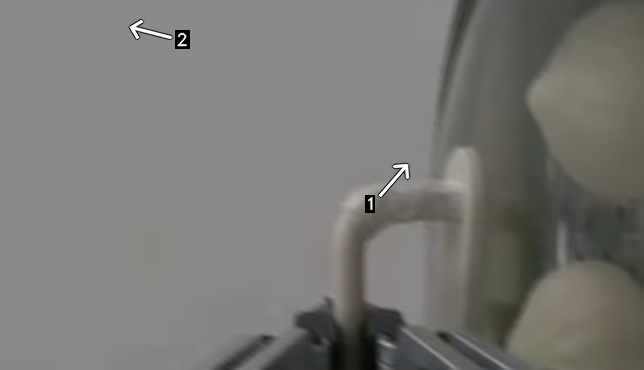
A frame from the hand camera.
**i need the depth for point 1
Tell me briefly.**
It's roughly 588 mm from the lens.

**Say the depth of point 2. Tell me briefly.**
Around 625 mm.

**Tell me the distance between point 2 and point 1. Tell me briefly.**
That's roughly 328 mm.

